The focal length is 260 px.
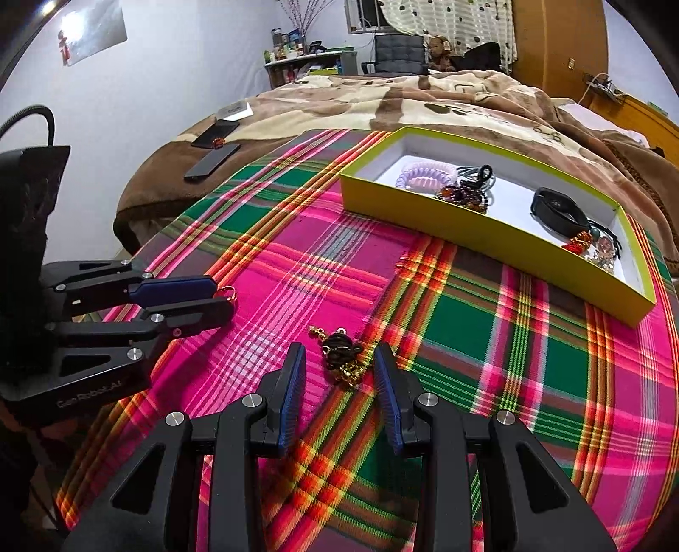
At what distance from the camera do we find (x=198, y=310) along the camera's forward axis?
129mm

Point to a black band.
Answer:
[556, 210]

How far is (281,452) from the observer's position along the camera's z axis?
0.065 m

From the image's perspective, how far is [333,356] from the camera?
0.395ft

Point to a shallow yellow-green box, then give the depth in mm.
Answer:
(480, 234), 154 mm

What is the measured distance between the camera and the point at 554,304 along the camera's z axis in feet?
0.427

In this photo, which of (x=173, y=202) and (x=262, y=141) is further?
(x=262, y=141)

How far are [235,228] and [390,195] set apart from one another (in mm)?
136

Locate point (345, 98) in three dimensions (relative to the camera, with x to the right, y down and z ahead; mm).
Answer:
(26, -613, 702)

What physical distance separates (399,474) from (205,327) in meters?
0.126

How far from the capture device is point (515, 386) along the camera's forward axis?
0.106 m

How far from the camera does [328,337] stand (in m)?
0.126

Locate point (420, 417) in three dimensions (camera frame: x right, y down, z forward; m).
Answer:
(0.027, 0.042, 0.073)

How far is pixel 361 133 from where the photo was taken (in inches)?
13.40

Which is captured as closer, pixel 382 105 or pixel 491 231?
pixel 491 231

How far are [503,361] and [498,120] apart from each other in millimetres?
782

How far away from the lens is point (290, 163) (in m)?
0.294

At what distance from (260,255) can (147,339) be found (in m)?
0.109

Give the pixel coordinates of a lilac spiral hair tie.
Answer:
(425, 174)

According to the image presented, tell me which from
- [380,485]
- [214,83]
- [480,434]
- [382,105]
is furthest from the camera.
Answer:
[214,83]
